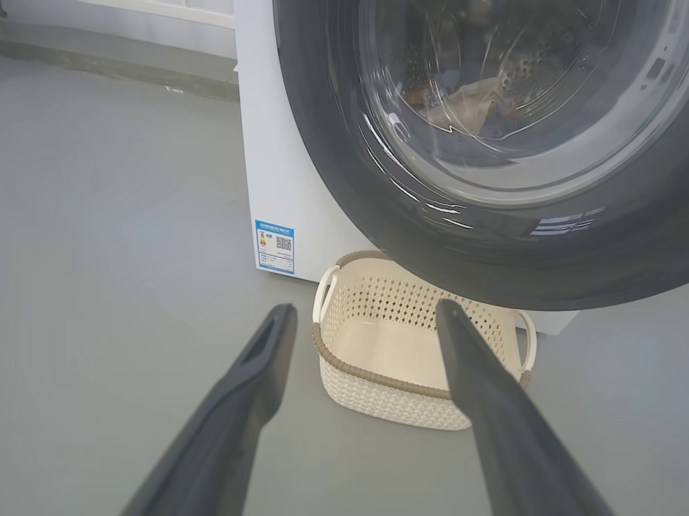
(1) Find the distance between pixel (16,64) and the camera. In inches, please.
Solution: Estimated at 50.1 in.
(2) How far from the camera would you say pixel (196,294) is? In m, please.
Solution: 0.608 m from the camera.
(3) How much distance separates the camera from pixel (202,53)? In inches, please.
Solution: It's 48.8 in away.
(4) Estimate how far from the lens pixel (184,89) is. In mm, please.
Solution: Estimated at 1227 mm.
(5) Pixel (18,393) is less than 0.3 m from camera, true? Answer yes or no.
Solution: no
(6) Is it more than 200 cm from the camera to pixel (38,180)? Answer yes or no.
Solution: no
